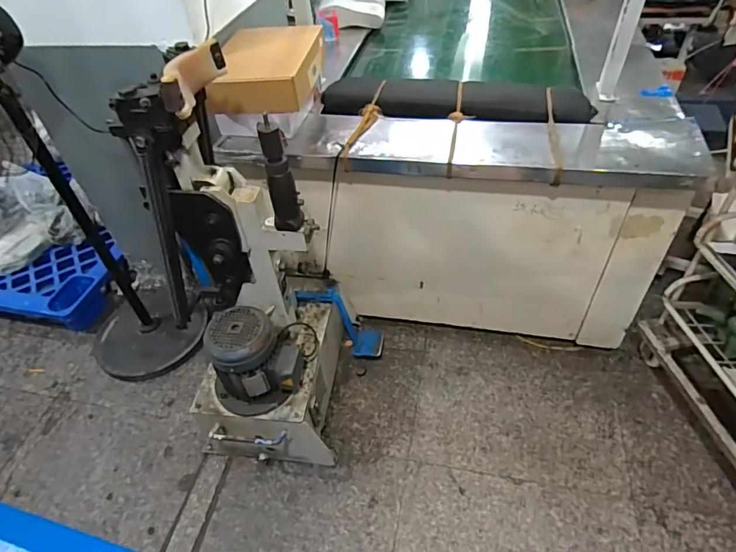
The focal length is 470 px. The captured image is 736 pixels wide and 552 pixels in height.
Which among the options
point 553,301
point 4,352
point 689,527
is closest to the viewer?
point 689,527

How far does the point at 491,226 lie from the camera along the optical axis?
1291 mm

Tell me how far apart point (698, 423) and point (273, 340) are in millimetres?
1185

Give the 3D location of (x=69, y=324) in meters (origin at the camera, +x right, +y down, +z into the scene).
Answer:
(-1.063, 0.174, 1.664)

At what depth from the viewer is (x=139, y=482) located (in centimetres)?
132.9

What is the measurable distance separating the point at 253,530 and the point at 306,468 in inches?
7.93

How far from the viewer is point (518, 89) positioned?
1.422 metres

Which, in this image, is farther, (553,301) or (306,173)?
(553,301)

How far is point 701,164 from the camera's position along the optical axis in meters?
1.058

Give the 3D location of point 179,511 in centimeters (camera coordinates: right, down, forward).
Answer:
(-50.8, 63.7, 126.1)

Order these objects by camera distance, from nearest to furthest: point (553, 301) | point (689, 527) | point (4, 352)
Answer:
point (689, 527) → point (553, 301) → point (4, 352)

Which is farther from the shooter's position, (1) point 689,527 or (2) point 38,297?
(2) point 38,297

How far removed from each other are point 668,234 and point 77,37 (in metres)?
1.545

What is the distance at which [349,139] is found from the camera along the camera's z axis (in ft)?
3.995

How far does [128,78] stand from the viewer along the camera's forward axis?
4.068 ft

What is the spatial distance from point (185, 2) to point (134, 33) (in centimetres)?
16.8

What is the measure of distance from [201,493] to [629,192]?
53.86 inches

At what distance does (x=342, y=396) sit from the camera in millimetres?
1476

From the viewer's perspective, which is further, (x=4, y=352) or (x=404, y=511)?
(x=4, y=352)

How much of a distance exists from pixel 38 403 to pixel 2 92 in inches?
38.02

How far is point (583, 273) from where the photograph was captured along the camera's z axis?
133.1 centimetres

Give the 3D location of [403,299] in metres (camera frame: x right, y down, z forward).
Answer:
(0.119, 0.079, 1.555)

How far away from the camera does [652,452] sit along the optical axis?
4.226 ft
